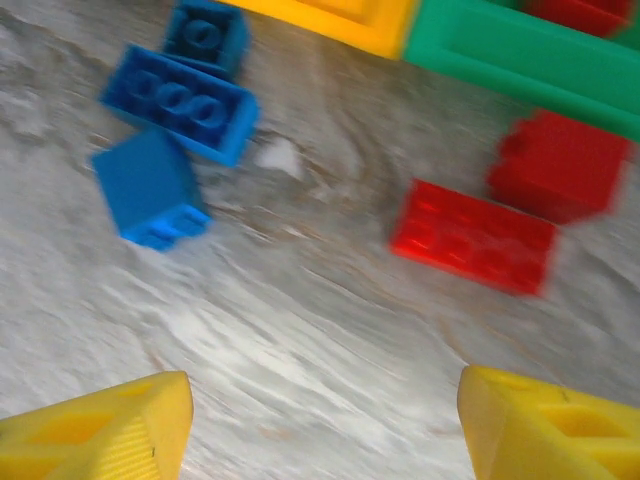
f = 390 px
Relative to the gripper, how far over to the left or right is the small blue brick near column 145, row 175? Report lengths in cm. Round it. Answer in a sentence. The horizontal offset in the image from the tool tip to the small blue brick near column 145, row 175 is 7 centimetres left.
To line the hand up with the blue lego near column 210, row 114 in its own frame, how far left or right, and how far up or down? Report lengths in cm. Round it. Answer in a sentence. In the gripper's frame, pointing the fingers straight at the blue lego near column 210, row 114 calls for a shift of 5 centimetres left and 5 centimetres up.
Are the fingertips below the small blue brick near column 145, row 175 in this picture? Yes.
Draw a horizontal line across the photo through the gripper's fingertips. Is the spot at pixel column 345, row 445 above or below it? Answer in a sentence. The spot at pixel column 345, row 445 appears below the gripper's fingertips in the photo.
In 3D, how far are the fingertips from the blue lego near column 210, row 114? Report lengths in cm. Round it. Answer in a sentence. Distance from the claw tips to the blue lego near column 210, row 114 is estimated at 13 centimetres.
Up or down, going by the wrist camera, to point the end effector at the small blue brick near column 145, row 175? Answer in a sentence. Going by the hand-eye camera, the hand must shift toward the small blue brick near column 145, row 175 up.
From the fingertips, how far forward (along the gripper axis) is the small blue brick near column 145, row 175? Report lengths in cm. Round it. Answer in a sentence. The remaining forward travel before the fingers are even with the small blue brick near column 145, row 175 is 9 centimetres.
